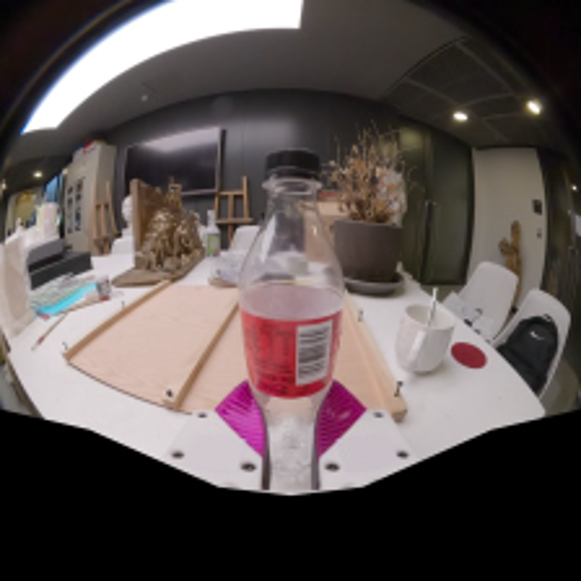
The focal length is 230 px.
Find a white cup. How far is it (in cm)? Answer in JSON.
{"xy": [418, 348], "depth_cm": 25.5}
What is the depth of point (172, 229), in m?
0.80
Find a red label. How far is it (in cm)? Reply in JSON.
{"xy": [284, 359], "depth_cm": 9.4}
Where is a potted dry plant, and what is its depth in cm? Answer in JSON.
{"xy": [372, 177], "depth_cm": 66.7}
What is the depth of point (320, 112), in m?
2.20
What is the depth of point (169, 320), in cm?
43.7
